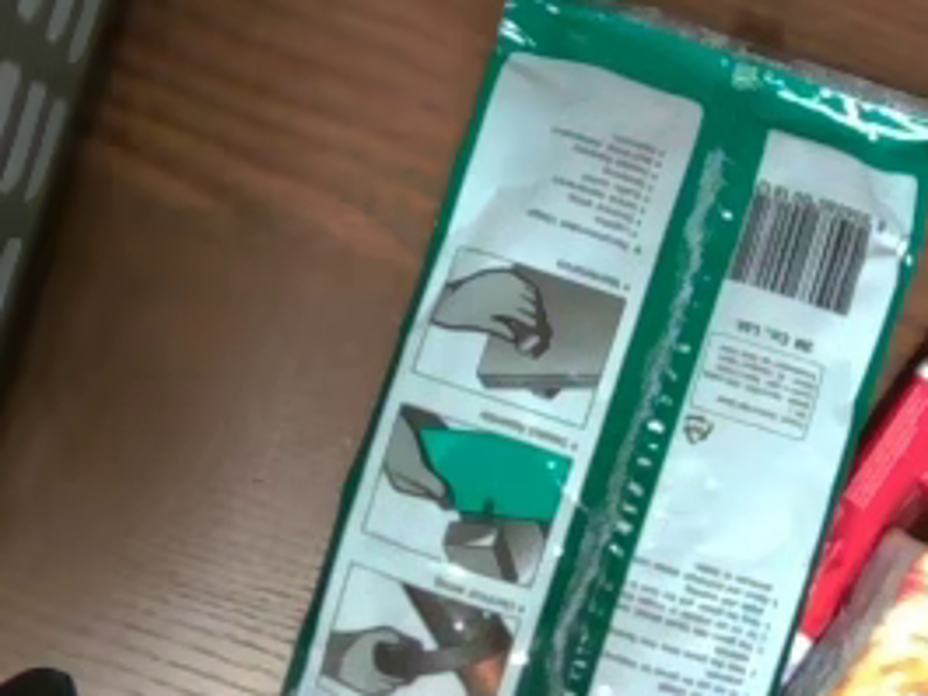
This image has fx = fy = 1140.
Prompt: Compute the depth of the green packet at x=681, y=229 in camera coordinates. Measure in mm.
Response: I'd estimate 326 mm.

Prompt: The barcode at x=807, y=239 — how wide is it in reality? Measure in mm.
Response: 34 mm wide.

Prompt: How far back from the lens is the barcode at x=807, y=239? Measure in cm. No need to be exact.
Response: Around 33 cm.

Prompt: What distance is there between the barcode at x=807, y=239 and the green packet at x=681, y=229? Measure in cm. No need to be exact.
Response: It's about 4 cm.

